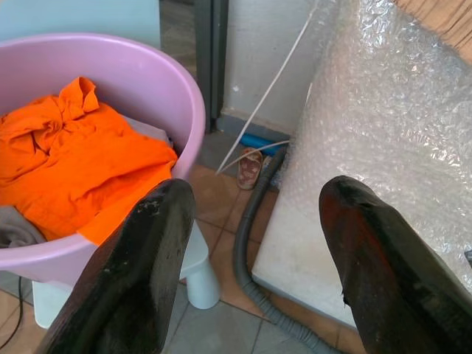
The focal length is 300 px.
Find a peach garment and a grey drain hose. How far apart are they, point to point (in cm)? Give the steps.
Peach garment: pixel (77, 169), depth ≈ 33.6 cm
Grey drain hose: pixel (300, 332), depth ≈ 75.0 cm
Gap in the image plane ≈ 52.7 cm
Depth gap = 75.0 - 33.6 = 41.4 cm
Total distance = √(gap in the image plane² + depth gap²) = √(52.7² + 41.4²) = 67.0 cm
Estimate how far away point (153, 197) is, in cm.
7.9
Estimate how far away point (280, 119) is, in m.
1.020
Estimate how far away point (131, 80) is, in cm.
43.5
